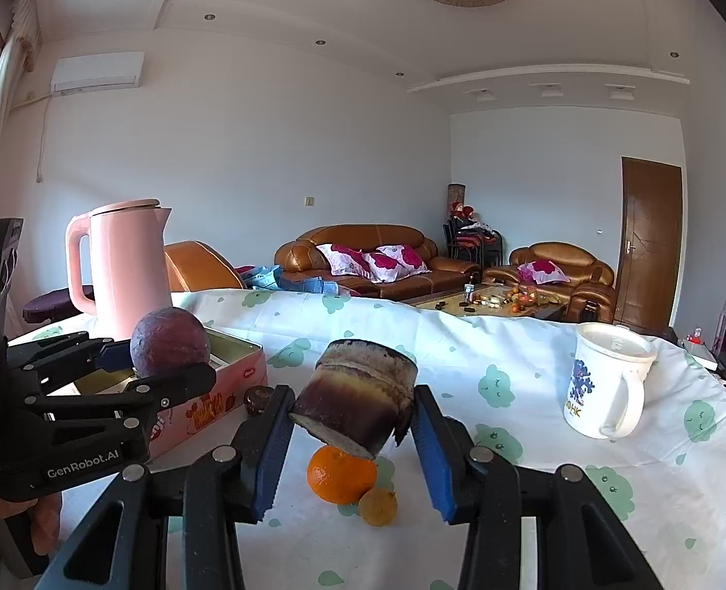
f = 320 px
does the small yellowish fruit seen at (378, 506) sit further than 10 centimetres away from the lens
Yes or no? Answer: yes
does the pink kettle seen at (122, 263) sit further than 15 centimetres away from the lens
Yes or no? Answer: yes
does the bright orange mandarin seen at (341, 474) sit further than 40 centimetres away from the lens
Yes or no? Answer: no
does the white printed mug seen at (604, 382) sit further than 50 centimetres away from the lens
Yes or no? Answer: no
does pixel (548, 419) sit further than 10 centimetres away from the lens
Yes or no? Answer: yes
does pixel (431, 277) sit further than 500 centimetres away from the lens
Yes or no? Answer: no
